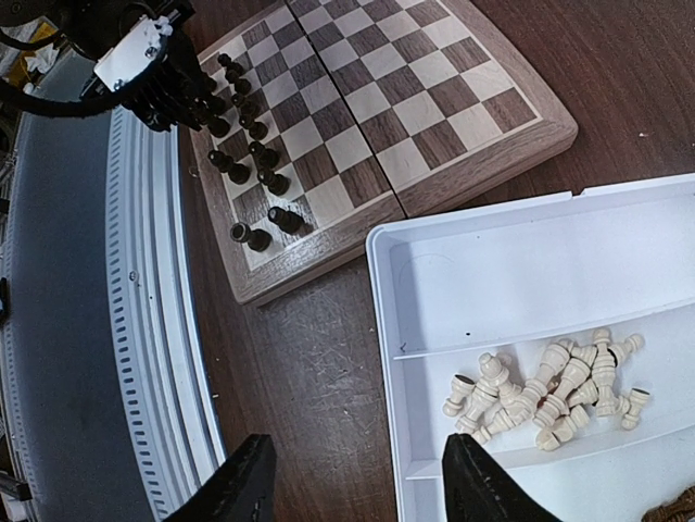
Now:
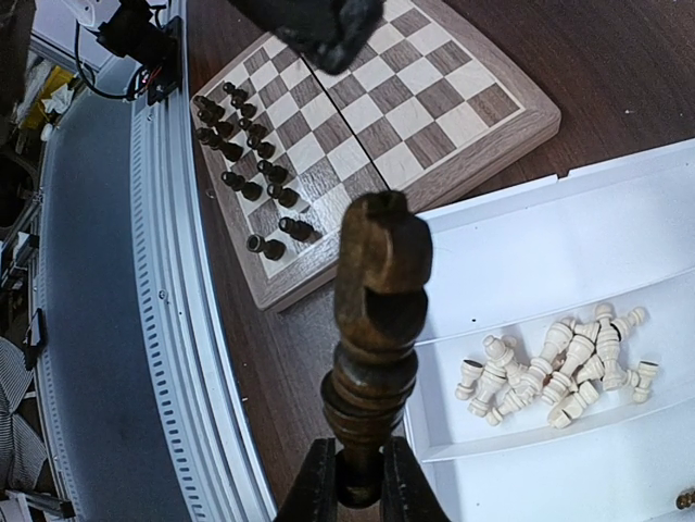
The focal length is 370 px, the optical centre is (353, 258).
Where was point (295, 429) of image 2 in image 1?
[269, 431]
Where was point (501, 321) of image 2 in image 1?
[496, 337]
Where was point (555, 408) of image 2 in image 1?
[544, 430]
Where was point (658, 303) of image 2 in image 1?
[656, 332]
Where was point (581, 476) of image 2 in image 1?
[563, 498]
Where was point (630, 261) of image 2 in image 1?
[631, 287]
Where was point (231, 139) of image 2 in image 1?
[222, 115]
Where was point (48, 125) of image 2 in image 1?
[29, 84]
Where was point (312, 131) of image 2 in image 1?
[310, 115]
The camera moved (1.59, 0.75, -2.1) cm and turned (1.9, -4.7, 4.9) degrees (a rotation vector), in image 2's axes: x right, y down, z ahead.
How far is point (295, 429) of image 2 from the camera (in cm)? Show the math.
In image 1: (269, 431)
Lens distortion: too large to triangulate
Estimated depth ≈ 29.2 cm
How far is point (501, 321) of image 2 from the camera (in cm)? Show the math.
In image 1: (496, 337)
Lens distortion: too large to triangulate
Estimated depth ≈ 24.2 cm
